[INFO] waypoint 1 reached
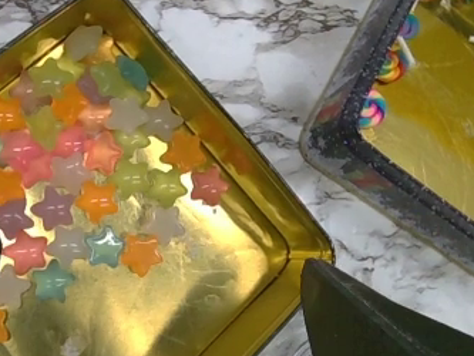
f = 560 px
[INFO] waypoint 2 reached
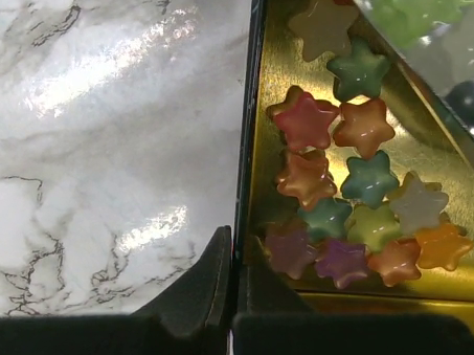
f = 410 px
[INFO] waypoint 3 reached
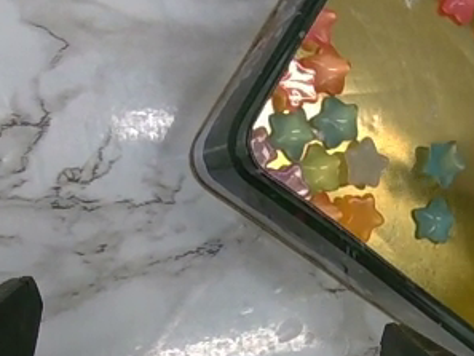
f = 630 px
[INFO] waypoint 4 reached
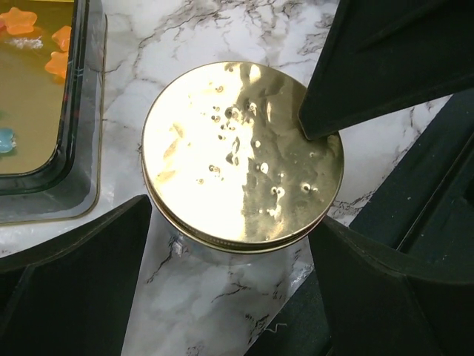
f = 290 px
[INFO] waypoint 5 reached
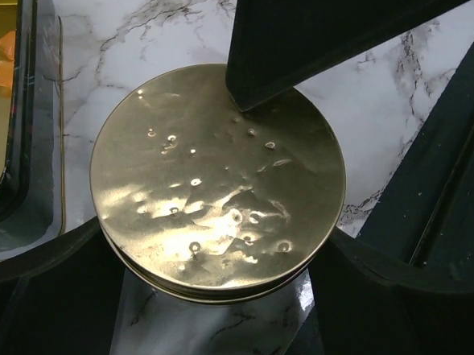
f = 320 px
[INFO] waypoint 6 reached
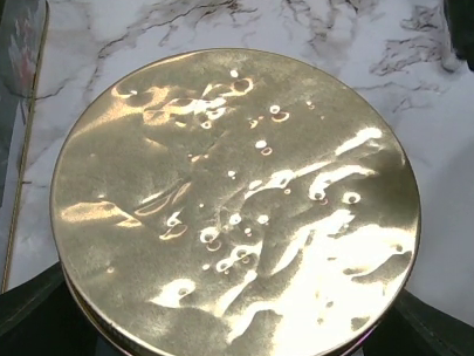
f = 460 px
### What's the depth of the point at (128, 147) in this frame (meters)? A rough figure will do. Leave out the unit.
0.11

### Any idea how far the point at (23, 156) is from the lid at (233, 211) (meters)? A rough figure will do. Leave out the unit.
0.11

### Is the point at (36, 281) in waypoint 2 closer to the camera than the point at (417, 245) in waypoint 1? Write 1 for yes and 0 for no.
1

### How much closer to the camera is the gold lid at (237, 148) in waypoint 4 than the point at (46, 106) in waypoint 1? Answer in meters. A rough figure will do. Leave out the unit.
0.15

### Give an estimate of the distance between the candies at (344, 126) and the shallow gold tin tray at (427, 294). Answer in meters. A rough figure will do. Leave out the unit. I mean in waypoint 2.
0.08

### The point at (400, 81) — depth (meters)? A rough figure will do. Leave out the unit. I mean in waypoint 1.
0.35

